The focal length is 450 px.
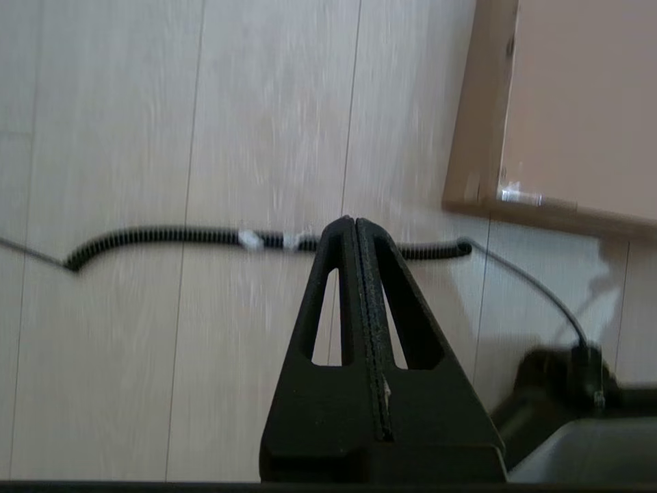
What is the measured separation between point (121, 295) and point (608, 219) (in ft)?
1.973

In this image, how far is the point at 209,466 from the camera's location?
612 mm

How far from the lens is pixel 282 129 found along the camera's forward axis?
1.981ft

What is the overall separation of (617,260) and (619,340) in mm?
116

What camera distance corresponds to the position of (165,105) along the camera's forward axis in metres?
0.588

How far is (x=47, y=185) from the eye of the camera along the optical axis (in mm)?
578

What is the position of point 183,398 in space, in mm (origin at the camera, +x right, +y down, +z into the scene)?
(-200, 209, 605)

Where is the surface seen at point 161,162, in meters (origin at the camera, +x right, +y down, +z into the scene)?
(-0.224, -0.112, 0.591)

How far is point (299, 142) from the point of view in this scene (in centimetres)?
60.6

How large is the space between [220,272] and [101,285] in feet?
0.527

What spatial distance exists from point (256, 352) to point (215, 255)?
14.5cm

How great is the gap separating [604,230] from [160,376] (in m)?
0.617

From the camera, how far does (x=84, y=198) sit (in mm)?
583

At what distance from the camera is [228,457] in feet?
2.014

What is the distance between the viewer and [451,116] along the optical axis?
62.1 centimetres

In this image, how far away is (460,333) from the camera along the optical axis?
62.7 centimetres

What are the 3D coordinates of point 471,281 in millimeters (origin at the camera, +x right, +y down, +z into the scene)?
(200, 49, 627)

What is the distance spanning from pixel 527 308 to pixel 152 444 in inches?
21.95
